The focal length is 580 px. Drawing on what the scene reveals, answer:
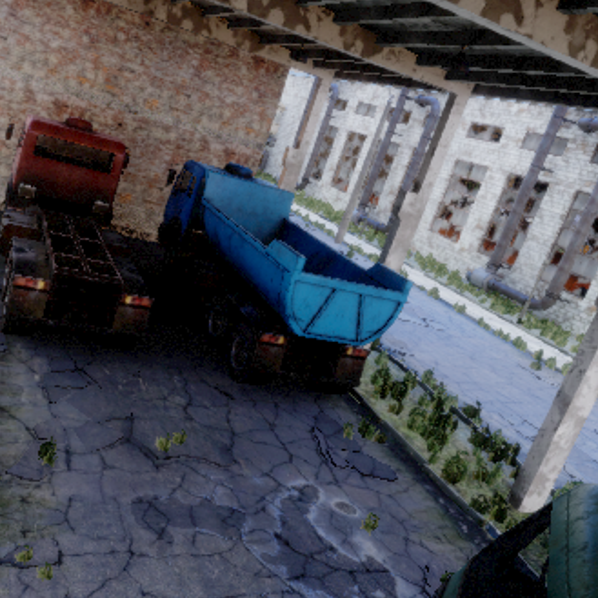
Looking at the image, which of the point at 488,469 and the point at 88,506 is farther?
the point at 488,469

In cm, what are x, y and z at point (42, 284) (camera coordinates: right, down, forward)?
(-488, -28, 1043)

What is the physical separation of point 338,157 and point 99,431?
150ft

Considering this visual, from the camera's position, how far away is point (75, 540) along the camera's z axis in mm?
7187

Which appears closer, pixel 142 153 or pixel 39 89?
pixel 39 89

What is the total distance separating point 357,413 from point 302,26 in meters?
8.81

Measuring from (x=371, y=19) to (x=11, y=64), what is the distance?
11.8 meters

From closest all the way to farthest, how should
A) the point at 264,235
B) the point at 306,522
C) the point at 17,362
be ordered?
the point at 306,522, the point at 17,362, the point at 264,235

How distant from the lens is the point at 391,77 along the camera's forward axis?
60.6 ft

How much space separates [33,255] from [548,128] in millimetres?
30384

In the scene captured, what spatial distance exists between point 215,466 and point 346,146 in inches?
1822

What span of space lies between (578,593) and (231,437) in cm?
759

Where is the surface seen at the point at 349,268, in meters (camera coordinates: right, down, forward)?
(1.11, -0.82, 14.38)

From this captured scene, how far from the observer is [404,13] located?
35.9 ft

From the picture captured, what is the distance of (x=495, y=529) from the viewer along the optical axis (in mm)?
11245

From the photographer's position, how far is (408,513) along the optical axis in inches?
428

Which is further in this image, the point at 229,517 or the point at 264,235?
the point at 264,235

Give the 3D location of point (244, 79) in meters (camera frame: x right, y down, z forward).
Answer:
(-2.02, -8.05, 20.40)

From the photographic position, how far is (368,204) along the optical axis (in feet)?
157

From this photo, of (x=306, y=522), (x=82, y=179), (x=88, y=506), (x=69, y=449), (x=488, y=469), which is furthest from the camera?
(x=82, y=179)

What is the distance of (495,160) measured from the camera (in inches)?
1495

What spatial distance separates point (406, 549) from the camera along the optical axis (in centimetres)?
989

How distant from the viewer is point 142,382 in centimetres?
1131
